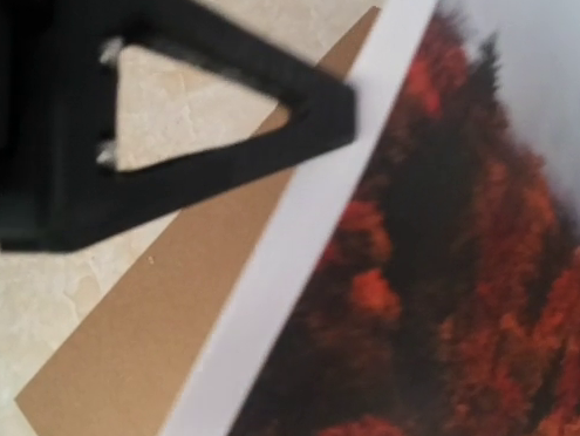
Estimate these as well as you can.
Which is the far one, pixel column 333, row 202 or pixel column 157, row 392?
pixel column 157, row 392
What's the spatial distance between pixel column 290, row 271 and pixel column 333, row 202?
21 mm
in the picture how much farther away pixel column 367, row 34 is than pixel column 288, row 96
298 mm
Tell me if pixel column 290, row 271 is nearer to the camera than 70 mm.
no
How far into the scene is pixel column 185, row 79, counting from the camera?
482 mm
